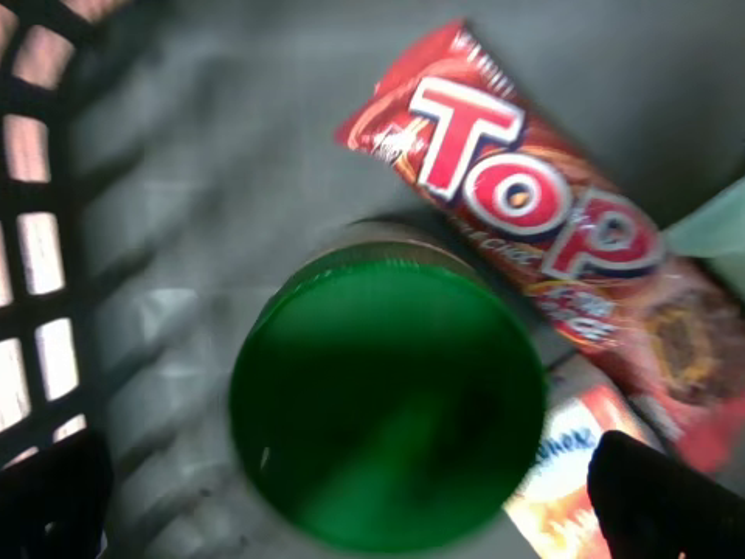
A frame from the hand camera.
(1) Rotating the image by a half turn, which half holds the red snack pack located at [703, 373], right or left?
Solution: left
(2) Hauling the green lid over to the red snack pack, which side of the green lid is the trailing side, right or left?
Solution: left
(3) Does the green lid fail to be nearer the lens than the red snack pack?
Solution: no
